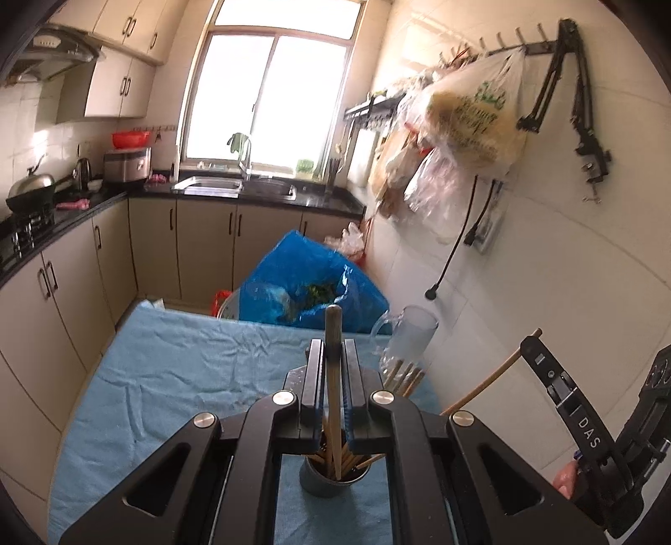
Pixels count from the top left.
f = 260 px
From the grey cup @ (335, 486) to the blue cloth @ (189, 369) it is 0.34 metres.
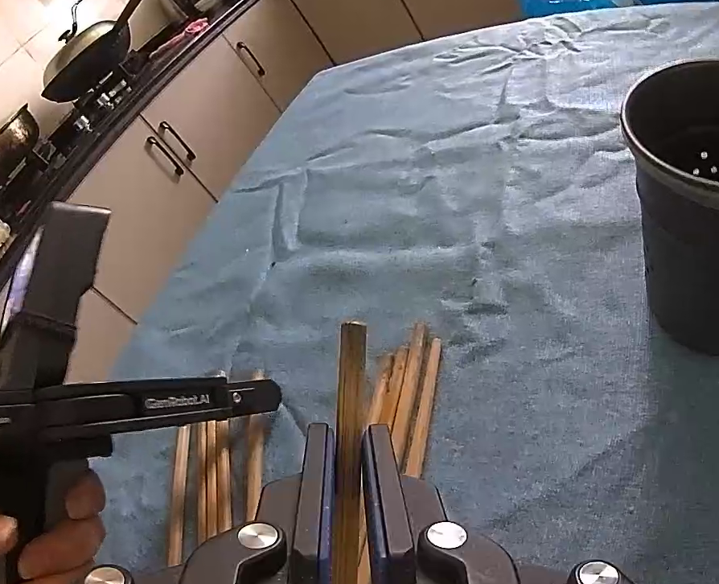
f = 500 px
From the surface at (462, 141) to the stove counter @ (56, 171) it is 1.01 metres.
